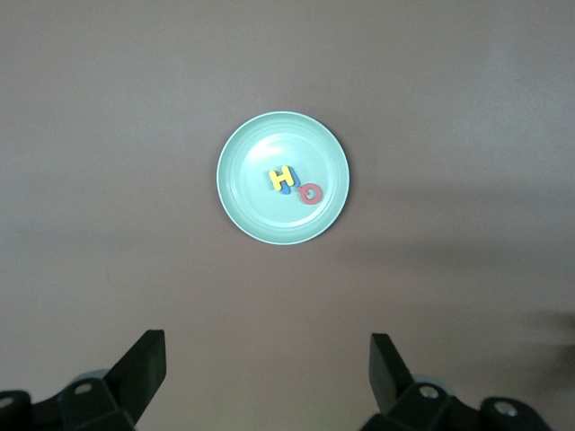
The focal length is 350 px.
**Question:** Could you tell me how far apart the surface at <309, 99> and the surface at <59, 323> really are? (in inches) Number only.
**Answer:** 23.3

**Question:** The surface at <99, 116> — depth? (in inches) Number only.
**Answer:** 21.7

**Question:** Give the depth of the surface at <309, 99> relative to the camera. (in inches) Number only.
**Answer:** 20.4

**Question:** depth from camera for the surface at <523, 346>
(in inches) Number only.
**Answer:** 22.3

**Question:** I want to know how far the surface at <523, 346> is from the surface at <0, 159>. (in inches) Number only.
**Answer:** 36.2

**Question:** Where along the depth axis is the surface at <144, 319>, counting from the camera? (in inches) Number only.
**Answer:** 24.2

